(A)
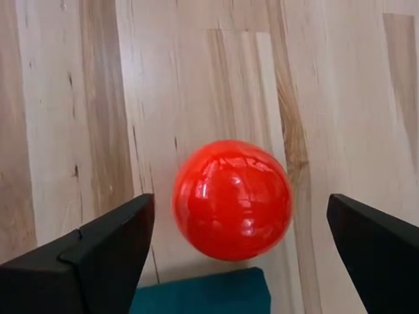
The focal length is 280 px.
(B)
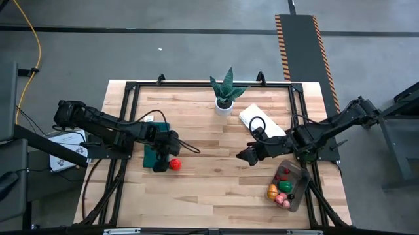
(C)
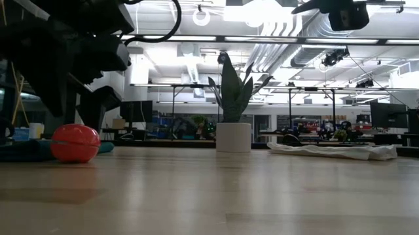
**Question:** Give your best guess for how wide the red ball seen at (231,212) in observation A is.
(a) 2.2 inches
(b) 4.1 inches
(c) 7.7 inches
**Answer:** a

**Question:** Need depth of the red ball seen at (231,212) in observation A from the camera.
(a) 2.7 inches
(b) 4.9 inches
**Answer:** b

